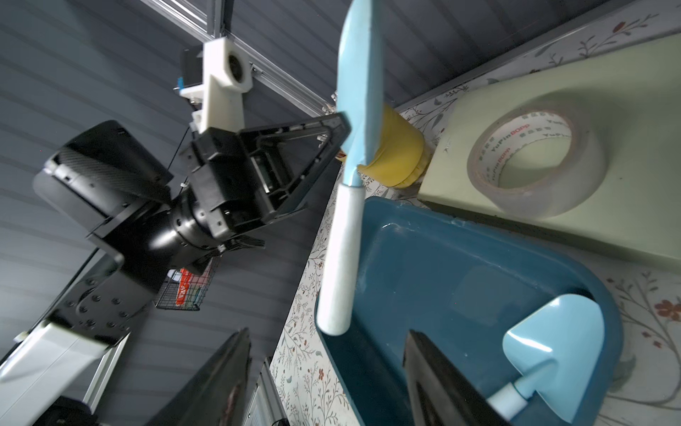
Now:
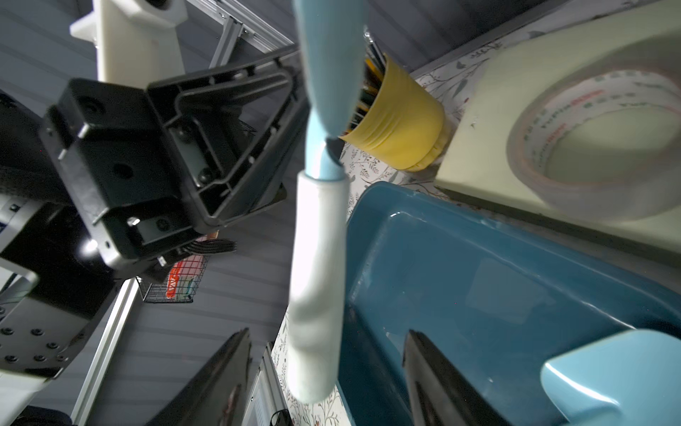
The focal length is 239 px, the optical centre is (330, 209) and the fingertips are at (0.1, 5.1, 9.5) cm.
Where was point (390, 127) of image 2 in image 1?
[381, 152]
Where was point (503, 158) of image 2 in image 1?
[465, 174]
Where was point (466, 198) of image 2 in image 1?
[443, 208]
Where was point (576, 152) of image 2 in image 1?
[519, 169]
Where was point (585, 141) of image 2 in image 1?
[524, 161]
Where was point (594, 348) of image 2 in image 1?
[538, 313]
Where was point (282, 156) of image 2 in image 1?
[317, 177]
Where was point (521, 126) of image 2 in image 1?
[477, 150]
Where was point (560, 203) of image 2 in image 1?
[506, 204]
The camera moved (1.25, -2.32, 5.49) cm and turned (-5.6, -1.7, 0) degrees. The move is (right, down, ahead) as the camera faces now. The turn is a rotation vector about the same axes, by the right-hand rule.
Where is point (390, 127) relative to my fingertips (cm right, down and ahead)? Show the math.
Match in image 1: (381, 152)
Lens distortion: small
Without the rotation = (381, 152) rotated by (5.6, 1.7, 0) degrees = (390, 126)
Shift in y = 126 - 127 = -1 px, too small to triangulate
Depth ~ 30.3 cm
Right of the camera ~ 7.7 cm
Down from the camera ~ -9.6 cm
Offset = (right, down, depth) - fingertips = (7.7, -9.6, 30.3) - (0.1, 5.1, 9.5) = (7.6, -14.7, 20.8) cm
Would the fingertips close on that exact spot? no
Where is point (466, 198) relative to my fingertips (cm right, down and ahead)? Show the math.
Match in image 1: (443, 208)
Lens distortion: small, but non-square pixels can throw off triangulation
Depth ~ 28.9 cm
Right of the camera ~ 16.5 cm
Down from the camera ~ -1.1 cm
Offset = (right, down, depth) - fingertips = (16.5, -1.1, 28.9) - (0.1, 5.1, 9.5) = (16.4, -6.2, 19.4) cm
Would the fingertips close on that exact spot? no
